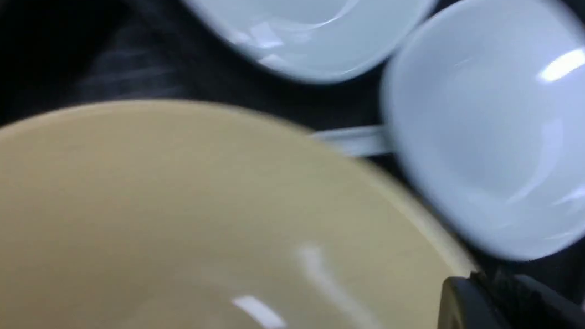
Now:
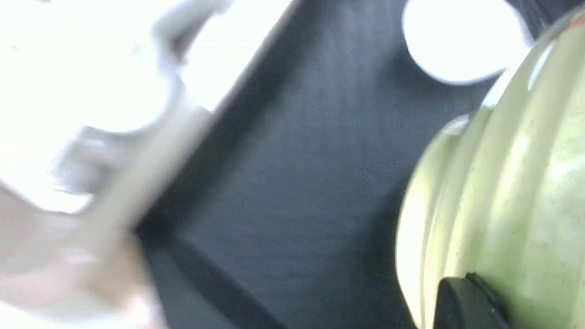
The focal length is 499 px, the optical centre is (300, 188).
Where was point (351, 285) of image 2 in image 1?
out of view
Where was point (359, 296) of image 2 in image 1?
out of view
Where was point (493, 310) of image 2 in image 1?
on the gripper
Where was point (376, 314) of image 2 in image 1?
out of view
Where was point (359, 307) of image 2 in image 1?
out of view
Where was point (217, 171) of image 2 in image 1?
out of view
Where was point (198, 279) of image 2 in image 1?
out of view
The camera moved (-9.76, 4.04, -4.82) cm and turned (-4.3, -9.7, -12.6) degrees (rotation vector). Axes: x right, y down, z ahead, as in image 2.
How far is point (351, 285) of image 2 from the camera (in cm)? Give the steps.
Same point in image 1: out of view, so can't triangulate
Depth by eye: about 31.1 cm
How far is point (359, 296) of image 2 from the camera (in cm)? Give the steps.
Same point in image 1: out of view, so can't triangulate
Depth by eye: about 31.2 cm
